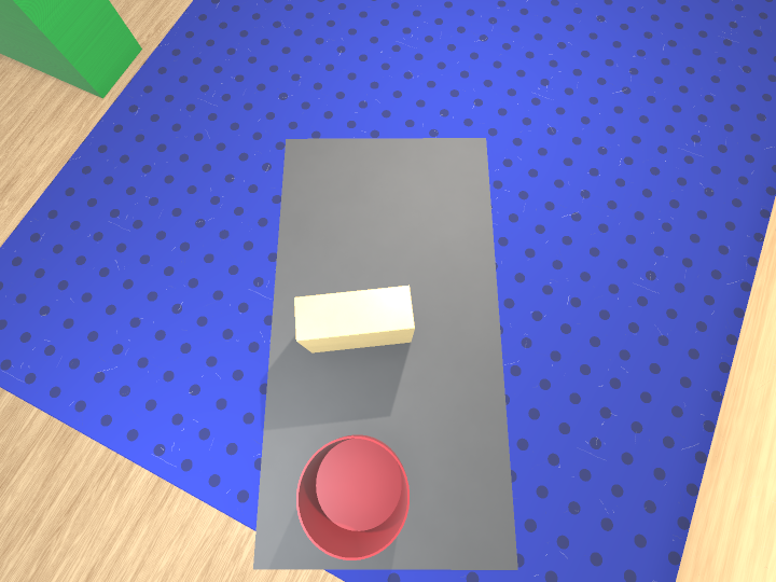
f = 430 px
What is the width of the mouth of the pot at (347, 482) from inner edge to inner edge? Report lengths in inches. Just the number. 4.9
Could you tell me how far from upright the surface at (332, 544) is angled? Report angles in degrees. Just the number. 1
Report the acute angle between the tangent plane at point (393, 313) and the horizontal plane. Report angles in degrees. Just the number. 0
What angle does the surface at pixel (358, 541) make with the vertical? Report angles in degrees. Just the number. 3
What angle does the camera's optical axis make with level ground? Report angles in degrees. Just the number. 74
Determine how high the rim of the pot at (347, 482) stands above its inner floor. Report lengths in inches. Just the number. 3.6
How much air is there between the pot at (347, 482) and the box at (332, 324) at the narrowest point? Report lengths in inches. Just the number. 4.6
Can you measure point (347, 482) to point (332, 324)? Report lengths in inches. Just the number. 8.8
